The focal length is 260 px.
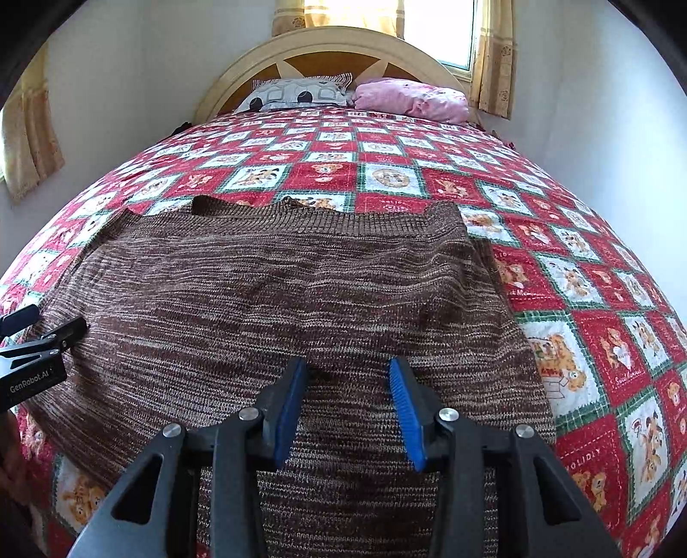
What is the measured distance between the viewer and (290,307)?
5.55 inches

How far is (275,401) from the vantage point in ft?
0.261

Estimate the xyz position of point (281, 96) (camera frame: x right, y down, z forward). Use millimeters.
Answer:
(-326, -1011, 1028)

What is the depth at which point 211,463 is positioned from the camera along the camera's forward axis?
59 millimetres

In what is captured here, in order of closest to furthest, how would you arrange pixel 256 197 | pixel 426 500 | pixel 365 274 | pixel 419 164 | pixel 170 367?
1. pixel 426 500
2. pixel 170 367
3. pixel 365 274
4. pixel 256 197
5. pixel 419 164

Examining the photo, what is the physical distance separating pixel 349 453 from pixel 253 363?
0.060 metres

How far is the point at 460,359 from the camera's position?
0.116 meters

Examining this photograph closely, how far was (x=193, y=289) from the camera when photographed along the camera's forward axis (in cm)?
14.6

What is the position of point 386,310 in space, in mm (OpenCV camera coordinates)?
(22, 8, 139)

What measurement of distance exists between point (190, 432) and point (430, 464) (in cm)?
7.3

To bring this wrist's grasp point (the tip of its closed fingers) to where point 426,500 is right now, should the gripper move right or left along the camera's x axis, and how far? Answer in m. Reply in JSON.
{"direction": "right", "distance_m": 0.030}

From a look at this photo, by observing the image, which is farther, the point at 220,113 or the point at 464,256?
the point at 220,113

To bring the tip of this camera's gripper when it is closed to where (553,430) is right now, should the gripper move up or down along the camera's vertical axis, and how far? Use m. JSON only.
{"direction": "down", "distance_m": 0.026}

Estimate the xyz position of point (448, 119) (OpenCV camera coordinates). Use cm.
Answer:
(46.5, -80.1, 93.9)

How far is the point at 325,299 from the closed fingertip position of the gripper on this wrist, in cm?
4.0

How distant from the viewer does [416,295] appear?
14.5cm

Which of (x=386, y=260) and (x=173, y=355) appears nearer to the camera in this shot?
(x=173, y=355)

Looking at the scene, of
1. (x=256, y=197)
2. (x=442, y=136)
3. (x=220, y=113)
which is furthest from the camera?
(x=220, y=113)

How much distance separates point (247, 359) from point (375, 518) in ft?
0.301

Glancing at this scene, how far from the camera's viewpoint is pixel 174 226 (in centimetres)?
21.5

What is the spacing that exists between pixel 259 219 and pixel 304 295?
11.7cm

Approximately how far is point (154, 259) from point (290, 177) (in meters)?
0.212

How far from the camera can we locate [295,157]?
0.390m

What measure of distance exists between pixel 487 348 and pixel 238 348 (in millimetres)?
126

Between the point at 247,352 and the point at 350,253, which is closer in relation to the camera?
the point at 247,352

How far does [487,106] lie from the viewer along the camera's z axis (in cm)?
112.8

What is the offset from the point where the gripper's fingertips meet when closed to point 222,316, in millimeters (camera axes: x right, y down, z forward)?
(-69, -25, 4)
